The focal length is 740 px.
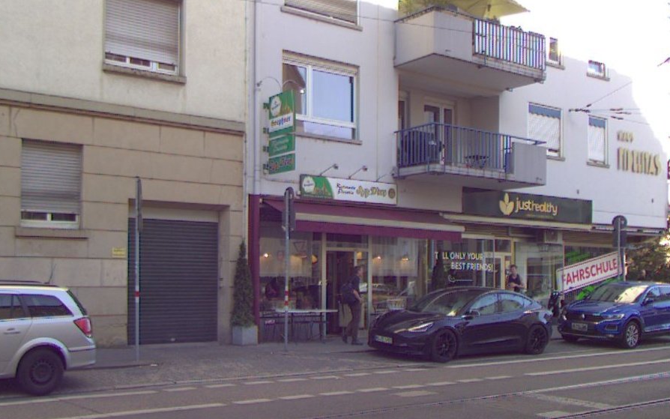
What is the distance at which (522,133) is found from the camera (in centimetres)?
2043

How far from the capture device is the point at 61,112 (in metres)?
14.1

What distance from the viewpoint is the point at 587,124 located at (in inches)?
984

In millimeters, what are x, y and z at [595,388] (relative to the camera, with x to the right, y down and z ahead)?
(3399, 2267, 9862)

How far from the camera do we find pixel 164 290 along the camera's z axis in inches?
617

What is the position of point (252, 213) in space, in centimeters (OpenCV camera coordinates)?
(-187, 10, 1660)

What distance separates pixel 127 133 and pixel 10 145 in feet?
7.83

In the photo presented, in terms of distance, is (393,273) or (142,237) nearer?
(142,237)

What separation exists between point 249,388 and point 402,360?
4678 mm

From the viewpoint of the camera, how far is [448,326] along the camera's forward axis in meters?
15.1

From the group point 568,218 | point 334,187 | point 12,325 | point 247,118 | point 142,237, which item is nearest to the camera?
point 12,325

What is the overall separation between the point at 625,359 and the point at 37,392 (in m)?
10.2

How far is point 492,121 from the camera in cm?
2219

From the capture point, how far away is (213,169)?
53.1ft

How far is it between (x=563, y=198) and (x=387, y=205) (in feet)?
24.3

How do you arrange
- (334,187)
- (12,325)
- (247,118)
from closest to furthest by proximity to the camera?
1. (12,325)
2. (247,118)
3. (334,187)

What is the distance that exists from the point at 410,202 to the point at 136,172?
7.74 metres

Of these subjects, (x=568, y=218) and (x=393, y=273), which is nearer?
(x=393, y=273)

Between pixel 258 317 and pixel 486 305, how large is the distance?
518cm

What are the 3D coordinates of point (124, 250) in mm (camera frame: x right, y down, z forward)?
(-4375, 818, 14982)

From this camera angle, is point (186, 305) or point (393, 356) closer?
point (393, 356)

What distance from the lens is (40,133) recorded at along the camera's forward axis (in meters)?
13.8

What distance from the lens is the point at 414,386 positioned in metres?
10.0
